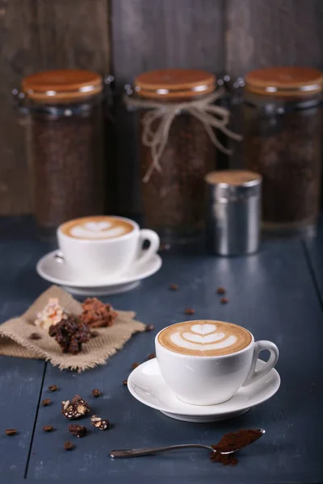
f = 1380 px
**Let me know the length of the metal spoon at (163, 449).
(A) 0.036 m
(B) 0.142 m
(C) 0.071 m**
B

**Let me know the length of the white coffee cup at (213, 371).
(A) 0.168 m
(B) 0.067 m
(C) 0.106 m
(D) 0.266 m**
C

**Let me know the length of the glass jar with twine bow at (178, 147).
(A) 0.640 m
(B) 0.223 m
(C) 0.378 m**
B

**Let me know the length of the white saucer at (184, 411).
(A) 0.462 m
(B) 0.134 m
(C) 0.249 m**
B

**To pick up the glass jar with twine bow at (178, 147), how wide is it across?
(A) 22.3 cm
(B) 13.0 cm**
B

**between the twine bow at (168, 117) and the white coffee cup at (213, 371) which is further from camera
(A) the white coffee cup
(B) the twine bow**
B

